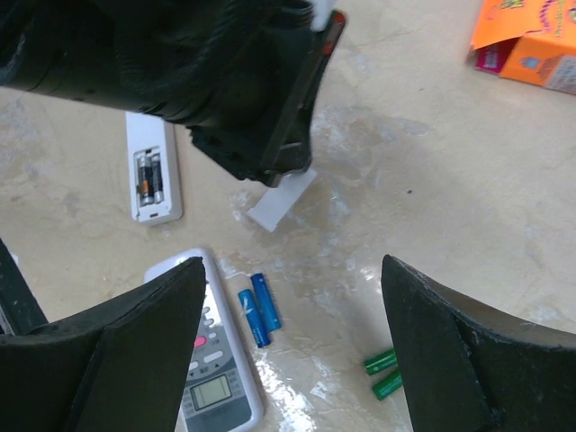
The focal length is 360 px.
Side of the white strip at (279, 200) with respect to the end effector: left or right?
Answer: Left
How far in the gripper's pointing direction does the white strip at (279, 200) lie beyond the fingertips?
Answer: Around 4.5 inches
